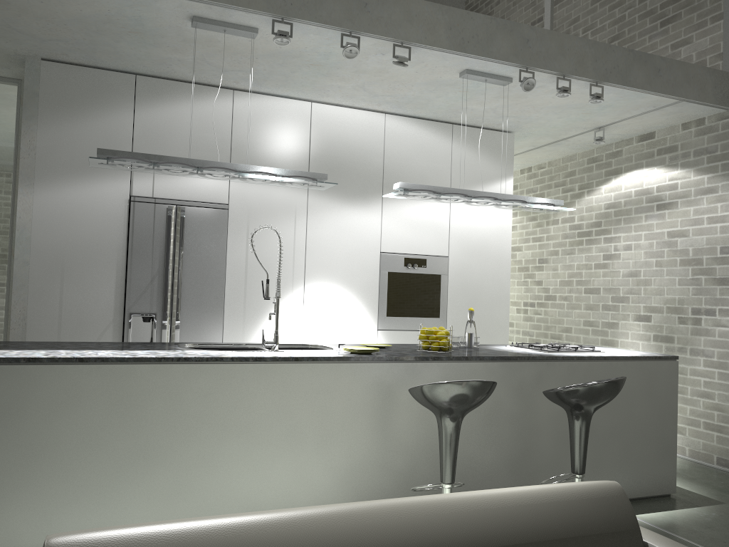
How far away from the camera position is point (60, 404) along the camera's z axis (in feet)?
9.77

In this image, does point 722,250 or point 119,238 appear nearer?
point 119,238

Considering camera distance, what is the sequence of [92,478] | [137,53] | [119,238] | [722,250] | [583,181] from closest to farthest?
[92,478] → [137,53] → [119,238] → [722,250] → [583,181]

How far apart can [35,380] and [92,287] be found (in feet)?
6.43

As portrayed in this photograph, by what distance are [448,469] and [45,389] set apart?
2.00 metres

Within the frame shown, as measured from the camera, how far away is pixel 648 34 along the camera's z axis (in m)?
6.15

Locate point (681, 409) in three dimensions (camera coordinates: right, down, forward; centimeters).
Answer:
(281, 121, 559)

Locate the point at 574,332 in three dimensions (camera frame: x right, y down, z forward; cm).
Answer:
(230, 65, 692)

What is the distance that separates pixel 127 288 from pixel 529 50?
346 cm

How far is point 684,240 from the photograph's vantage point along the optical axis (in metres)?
5.65

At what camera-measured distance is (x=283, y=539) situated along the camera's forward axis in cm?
168

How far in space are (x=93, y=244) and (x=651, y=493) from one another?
4406 mm

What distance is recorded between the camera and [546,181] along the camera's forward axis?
7.49 meters

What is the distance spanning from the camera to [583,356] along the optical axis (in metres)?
4.14

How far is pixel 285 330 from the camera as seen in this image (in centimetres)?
534

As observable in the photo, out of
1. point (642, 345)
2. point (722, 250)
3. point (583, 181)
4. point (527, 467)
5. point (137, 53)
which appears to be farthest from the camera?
point (583, 181)

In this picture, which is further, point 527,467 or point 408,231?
point 408,231

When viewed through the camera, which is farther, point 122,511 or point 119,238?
point 119,238

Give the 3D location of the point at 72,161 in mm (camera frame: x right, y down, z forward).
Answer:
(-2194, -844, 4751)

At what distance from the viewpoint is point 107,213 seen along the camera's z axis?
4.83 m

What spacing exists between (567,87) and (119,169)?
10.4ft

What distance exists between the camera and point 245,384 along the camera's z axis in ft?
10.8

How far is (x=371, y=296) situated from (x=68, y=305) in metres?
2.46
